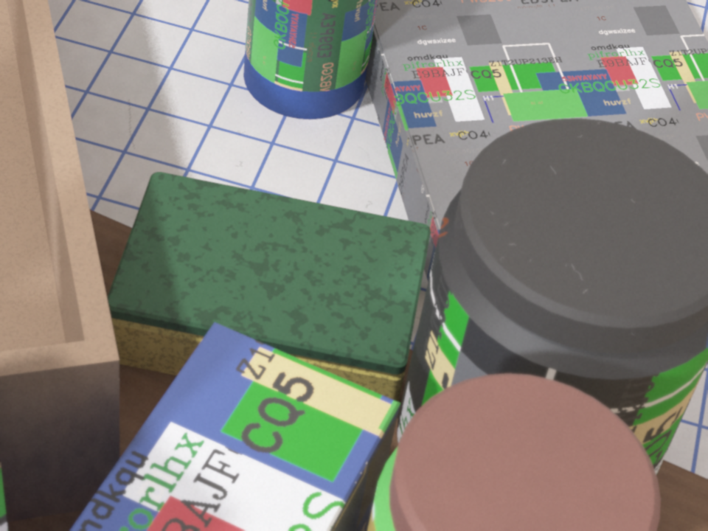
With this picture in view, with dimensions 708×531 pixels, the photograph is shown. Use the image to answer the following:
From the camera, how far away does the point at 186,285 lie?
1.686 feet

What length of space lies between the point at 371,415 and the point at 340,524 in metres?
0.032

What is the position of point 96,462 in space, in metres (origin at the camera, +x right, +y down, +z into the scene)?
(-0.078, 0.059, 0.471)

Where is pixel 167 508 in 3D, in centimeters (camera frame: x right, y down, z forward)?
(-4.9, 6.4, 41.1)

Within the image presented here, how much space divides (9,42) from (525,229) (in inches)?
11.03

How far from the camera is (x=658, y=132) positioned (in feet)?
1.948

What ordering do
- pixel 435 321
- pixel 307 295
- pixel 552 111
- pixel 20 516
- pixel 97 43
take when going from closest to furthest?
pixel 435 321 → pixel 20 516 → pixel 307 295 → pixel 552 111 → pixel 97 43

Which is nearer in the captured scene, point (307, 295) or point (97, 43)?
point (307, 295)

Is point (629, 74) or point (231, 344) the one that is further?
point (629, 74)

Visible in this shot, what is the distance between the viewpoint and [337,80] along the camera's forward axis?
606 millimetres

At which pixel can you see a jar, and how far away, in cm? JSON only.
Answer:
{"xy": [573, 273], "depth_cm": 41.9}

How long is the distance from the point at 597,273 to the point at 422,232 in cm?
12.9

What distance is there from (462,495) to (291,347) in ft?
0.469

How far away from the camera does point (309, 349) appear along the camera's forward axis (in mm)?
503

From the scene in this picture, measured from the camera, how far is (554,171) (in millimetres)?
444

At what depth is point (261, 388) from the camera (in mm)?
440

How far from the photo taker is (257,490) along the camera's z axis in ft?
1.370

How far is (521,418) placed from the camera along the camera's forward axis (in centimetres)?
38.9
